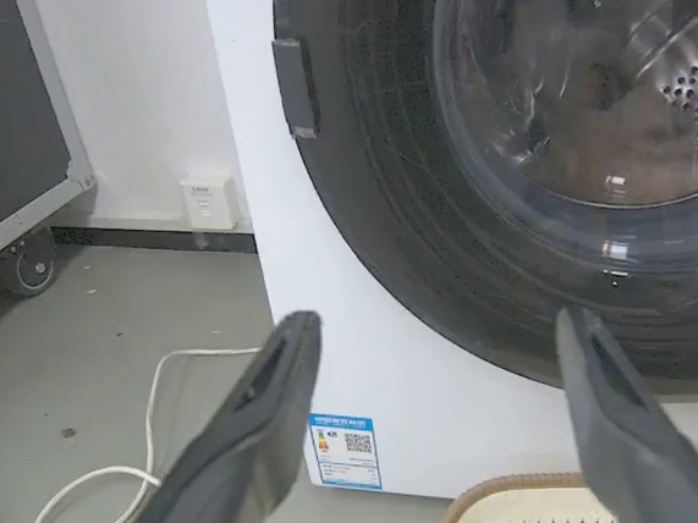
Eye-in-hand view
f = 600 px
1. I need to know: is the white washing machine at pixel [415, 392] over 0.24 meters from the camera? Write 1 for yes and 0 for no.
1
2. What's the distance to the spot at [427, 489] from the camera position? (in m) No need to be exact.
0.62 meters, roughly.
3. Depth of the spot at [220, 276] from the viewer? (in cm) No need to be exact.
Roughly 117 centimeters from the viewpoint.
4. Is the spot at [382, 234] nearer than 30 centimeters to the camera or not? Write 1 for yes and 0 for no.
0
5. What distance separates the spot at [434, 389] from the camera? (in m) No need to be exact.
Close to 0.54 meters.
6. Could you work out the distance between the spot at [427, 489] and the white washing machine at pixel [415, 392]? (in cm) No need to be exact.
~14 centimeters
